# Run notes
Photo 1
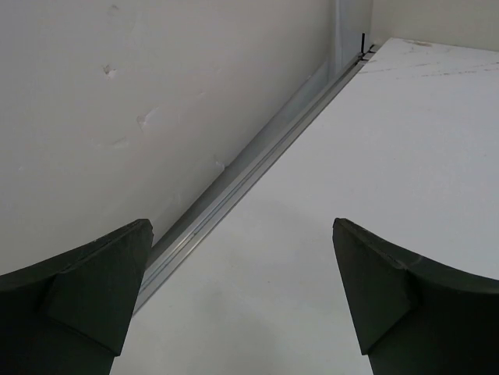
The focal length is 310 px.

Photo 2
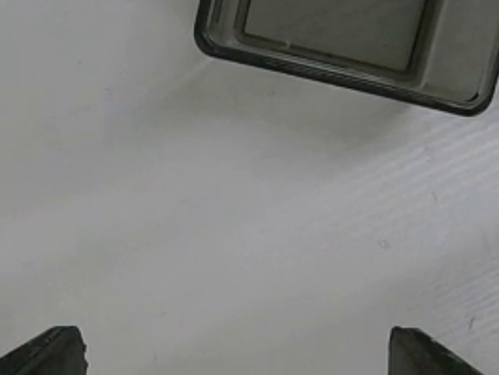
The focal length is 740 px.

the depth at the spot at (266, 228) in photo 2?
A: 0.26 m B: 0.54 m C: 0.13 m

A

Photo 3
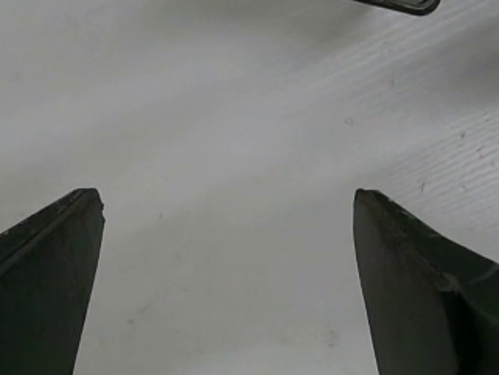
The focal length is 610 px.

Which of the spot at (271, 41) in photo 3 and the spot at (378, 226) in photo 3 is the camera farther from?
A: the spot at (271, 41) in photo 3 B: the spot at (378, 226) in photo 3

A

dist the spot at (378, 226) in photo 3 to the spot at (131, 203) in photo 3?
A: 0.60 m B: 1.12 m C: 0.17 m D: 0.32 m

C

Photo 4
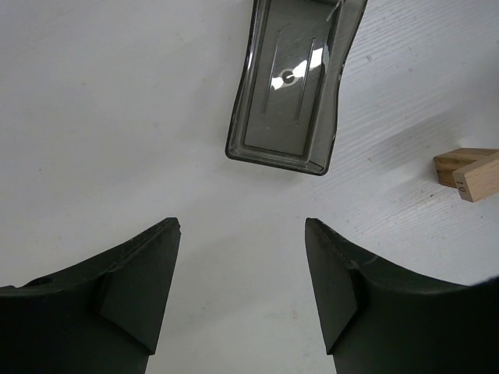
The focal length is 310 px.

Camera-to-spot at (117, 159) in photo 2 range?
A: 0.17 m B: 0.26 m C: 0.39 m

B

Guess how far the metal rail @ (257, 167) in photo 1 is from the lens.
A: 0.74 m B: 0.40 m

B

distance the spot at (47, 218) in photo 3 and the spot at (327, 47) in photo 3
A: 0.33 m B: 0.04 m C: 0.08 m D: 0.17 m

D

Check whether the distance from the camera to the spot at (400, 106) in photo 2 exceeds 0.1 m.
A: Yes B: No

A

